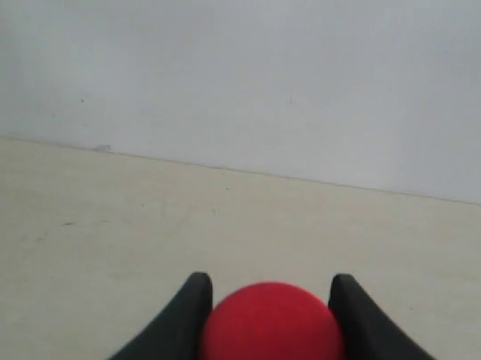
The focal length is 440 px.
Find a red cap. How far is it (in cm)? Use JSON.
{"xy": [271, 354], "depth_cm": 8.9}
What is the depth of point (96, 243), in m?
0.416
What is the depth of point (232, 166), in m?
0.508
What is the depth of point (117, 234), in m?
0.427
